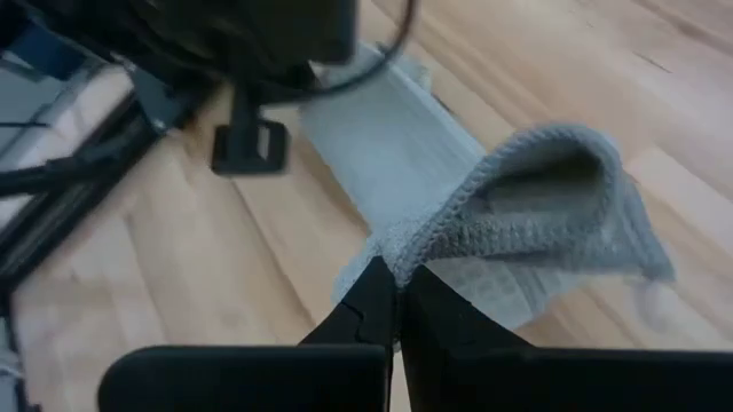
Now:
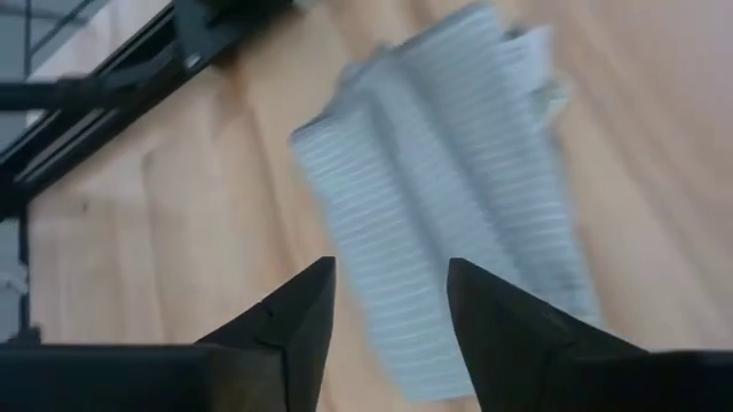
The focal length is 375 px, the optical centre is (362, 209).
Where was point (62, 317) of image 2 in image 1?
[64, 386]
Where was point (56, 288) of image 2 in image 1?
[53, 362]
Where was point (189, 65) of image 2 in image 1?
[156, 130]
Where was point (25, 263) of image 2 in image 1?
[16, 352]
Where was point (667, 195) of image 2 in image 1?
[521, 121]
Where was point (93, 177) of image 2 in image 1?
[78, 250]
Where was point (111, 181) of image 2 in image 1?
[97, 247]
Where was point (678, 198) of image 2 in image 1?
[528, 121]
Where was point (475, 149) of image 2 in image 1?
[391, 127]
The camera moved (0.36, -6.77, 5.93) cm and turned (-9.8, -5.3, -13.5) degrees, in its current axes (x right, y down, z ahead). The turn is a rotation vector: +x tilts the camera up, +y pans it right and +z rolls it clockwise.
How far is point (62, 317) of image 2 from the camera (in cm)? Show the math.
Same point in image 1: (64, 386)
Lens distortion: small
Without the rotation = (64, 386) rotated by (9.8, 5.3, 13.5) degrees = (107, 244)
Shift in y = 244 - 317 = -73 px
Pixels from centre = 244 - 209 = 35 px
Depth = (focal length · move down - pixels from centre · move ahead) / shift = (375 · (-6.77) - 35 · 5.93) / (-73) = (-2538.75 - 207.55) / (-73) = -2746.3 / (-73) = 37.6 cm
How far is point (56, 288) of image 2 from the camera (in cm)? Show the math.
Same point in image 1: (53, 362)
Lens distortion: small
Without the rotation = (53, 362) rotated by (9.8, 5.3, 13.5) degrees = (100, 221)
Shift in y = 221 - 288 = -67 px
Pixels from centre = 221 - 209 = 12 px
Depth = (focal length · move down - pixels from centre · move ahead) / shift = (375 · (-6.77) - 12 · 5.93) / (-67) = (-2538.75 - 71.16) / (-67) = -2609.91 / (-67) = 39.0 cm
